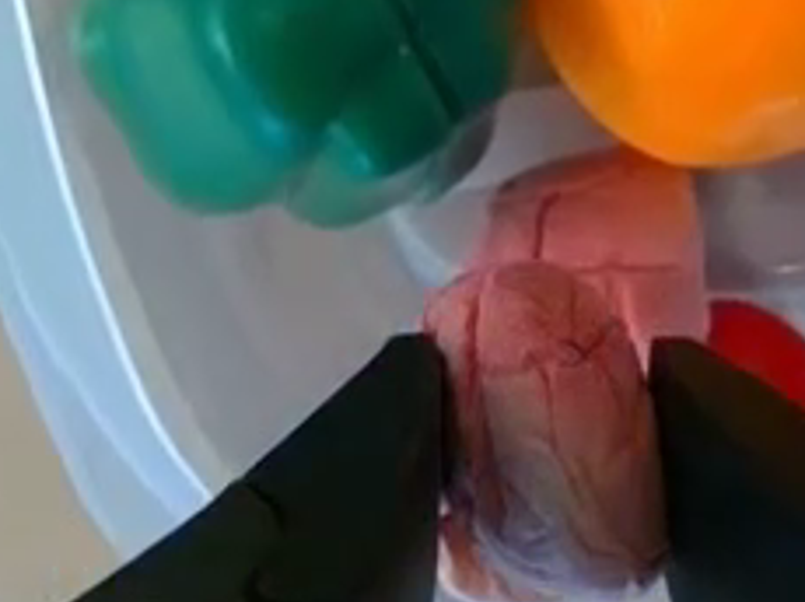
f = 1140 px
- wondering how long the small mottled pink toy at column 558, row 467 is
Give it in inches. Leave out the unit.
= 1.1
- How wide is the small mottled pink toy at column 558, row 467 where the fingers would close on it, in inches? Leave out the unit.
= 0.7
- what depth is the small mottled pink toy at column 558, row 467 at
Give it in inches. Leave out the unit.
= 3.6
